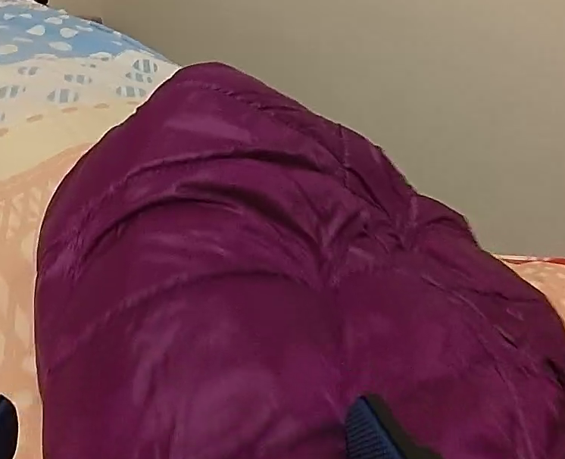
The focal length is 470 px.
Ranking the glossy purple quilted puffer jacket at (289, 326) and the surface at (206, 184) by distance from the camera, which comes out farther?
the surface at (206, 184)
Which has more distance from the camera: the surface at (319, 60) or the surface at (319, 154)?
the surface at (319, 60)
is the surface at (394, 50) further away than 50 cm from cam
yes
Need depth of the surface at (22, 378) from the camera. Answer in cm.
17.2 cm
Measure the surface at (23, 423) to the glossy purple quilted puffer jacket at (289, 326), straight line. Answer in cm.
12.2 cm
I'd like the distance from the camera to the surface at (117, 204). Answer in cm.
15.3 cm
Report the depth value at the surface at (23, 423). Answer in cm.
15.6 cm
